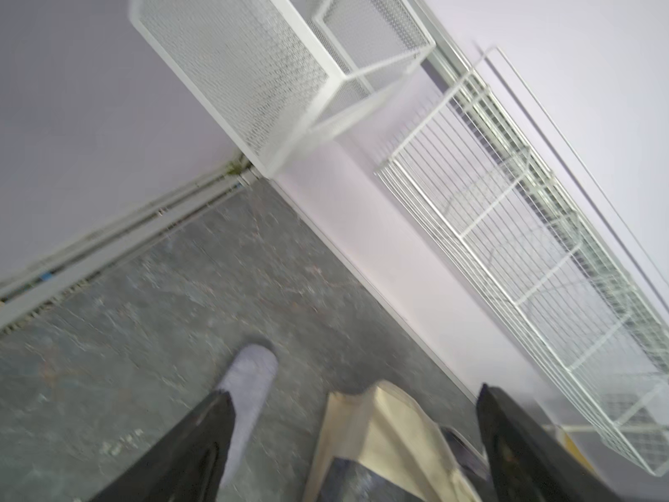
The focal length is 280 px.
Q: Distance of the point at x=598, y=227 from the lens?
A: 393 millimeters.
Q: How far into the scene is the point at x=242, y=103, counting from the camera?
A: 201 millimeters.
Q: Between the point at x=54, y=360 and the point at x=30, y=49, which is at greater depth?
A: The point at x=54, y=360.
Q: Find the depth of the point at x=653, y=319.
A: 391 millimeters.
Q: Which is the more faraway one, the point at x=200, y=85 or the point at x=251, y=173?
A: The point at x=251, y=173.
Q: If you measured straight from the point at x=30, y=49 to the point at x=598, y=227 with a ruler, what would you get?
A: 631 millimeters.
